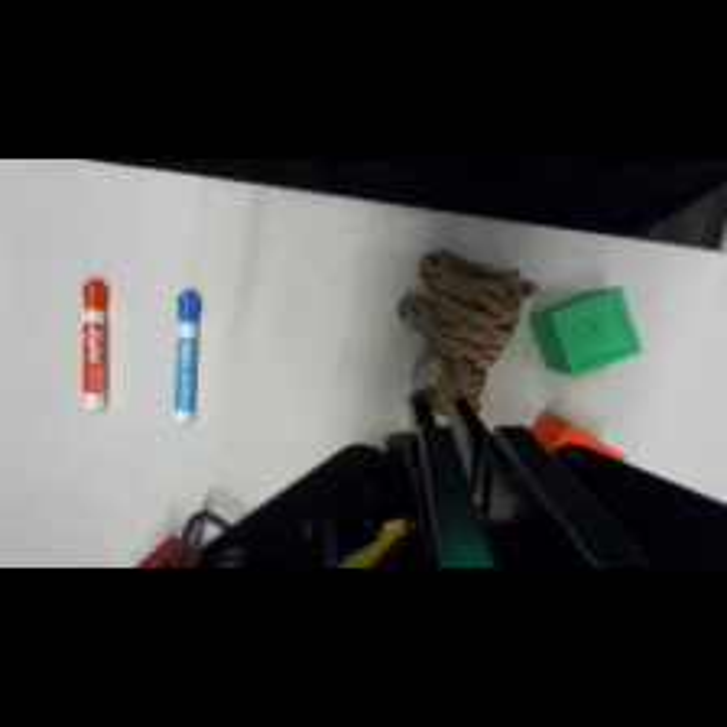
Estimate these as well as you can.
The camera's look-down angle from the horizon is 84°.
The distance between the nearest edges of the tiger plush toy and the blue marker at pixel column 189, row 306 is 18.8cm.
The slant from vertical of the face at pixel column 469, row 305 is 65°.
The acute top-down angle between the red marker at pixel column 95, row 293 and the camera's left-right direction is 87°.
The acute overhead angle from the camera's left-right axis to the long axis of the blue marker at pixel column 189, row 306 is 85°.
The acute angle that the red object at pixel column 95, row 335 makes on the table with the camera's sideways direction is 86°.
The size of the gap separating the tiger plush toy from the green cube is 2.0cm.
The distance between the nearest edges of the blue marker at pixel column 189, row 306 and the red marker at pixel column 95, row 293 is 7.3cm.
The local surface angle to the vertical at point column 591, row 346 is 87°.
